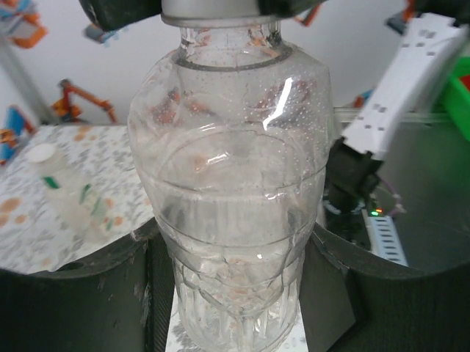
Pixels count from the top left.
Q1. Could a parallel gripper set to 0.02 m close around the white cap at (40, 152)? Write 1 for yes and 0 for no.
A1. 0

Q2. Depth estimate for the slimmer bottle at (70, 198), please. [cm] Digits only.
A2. 43.2

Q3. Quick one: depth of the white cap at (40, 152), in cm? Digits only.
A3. 39.1

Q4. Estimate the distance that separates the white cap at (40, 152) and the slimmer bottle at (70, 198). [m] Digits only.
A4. 0.079

